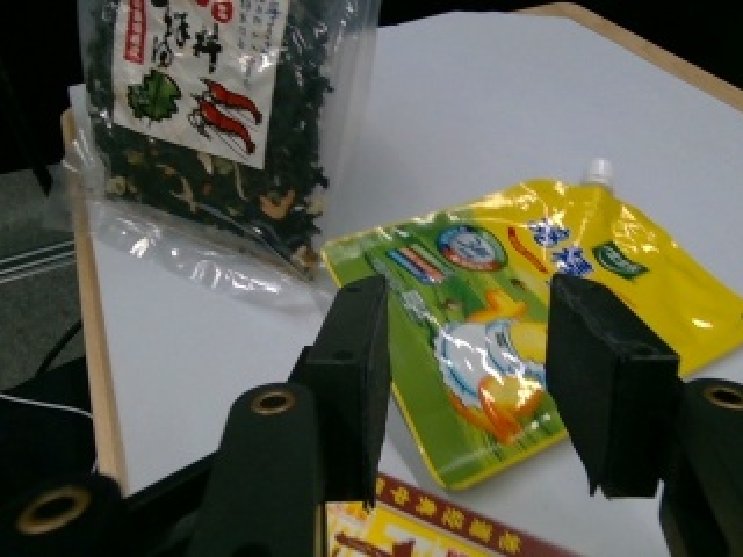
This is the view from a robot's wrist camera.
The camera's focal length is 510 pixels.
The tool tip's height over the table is 130 millimetres.
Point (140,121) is 63 millimetres above the table.
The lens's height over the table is 219 millimetres.
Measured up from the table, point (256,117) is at 77 millimetres.
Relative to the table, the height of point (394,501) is 23 millimetres.
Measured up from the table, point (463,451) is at 17 millimetres.
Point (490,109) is 0 millimetres above the table.
